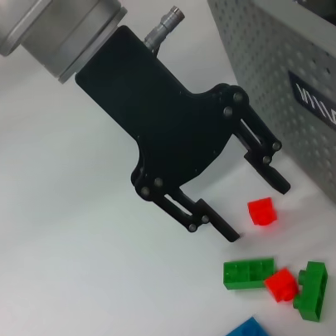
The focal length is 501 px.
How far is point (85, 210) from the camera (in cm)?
42.3
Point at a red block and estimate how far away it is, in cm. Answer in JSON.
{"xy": [261, 211], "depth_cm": 33.1}
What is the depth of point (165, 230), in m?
0.374
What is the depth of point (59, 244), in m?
0.413
